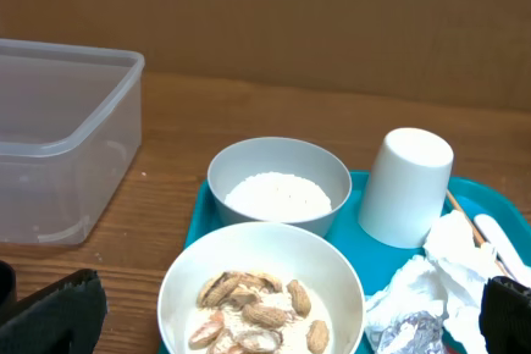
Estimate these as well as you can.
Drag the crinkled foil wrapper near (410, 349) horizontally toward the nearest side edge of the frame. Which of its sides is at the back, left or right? Left.
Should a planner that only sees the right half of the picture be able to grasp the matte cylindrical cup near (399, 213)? Yes.
